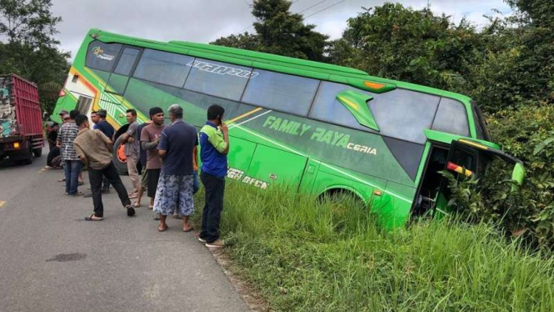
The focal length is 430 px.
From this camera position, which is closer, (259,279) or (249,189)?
(259,279)

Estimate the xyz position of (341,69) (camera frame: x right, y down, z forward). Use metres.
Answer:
(1.24, -1.66, 8.20)

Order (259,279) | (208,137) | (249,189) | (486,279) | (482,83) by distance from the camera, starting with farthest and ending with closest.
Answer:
(482,83)
(249,189)
(208,137)
(259,279)
(486,279)

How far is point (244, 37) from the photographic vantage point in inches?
1387

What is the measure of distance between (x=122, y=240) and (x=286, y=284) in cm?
261

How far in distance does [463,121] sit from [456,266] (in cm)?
347

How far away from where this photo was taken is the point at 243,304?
382cm

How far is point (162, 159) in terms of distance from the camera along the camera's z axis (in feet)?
19.3

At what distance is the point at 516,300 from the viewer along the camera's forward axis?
121 inches

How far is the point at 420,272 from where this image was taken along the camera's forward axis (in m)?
3.70

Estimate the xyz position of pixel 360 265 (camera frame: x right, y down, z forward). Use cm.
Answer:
(74, 98, 379)

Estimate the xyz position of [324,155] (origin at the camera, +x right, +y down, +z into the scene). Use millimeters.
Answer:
(821, -7, 7355)

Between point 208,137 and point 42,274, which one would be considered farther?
point 208,137

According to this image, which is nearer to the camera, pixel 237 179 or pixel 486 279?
pixel 486 279

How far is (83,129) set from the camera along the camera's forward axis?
6.94m

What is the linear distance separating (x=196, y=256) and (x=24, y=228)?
2.92m

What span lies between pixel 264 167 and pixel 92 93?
18.5 ft

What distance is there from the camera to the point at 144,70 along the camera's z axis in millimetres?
10297

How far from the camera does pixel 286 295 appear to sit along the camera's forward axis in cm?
381

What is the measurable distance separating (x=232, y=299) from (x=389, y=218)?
318 centimetres

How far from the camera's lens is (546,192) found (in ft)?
17.5

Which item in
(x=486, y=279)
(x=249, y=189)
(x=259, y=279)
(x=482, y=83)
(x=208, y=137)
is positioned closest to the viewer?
(x=486, y=279)

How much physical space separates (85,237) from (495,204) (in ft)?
17.8
